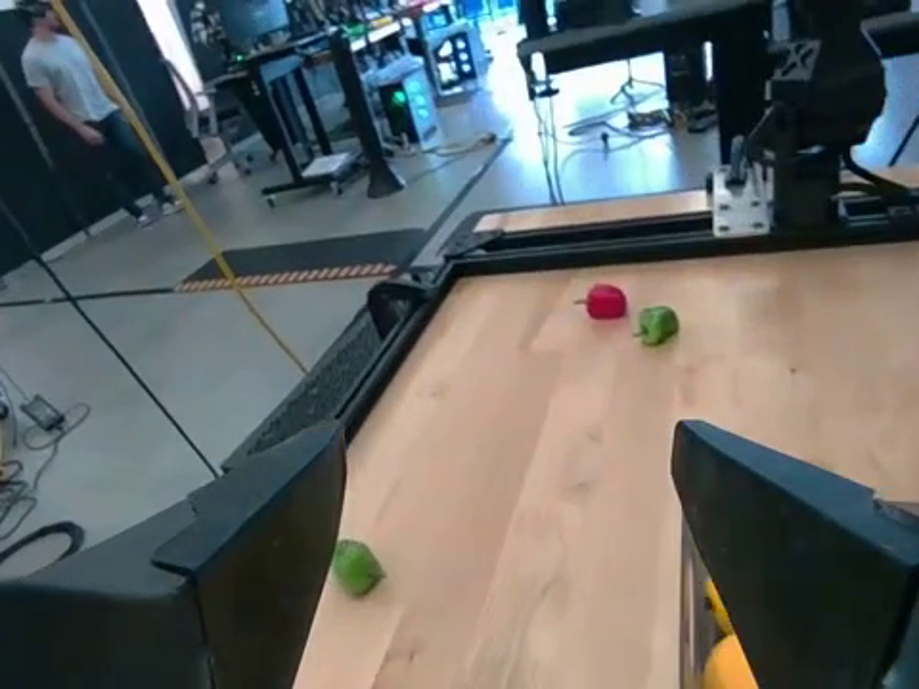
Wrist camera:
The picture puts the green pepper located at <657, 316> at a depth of 20 in.
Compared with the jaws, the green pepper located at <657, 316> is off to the right.
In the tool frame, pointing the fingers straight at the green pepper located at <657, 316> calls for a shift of 6 in right and 4 in down.
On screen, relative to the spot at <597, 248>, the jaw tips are lower.
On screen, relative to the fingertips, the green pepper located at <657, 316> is higher.
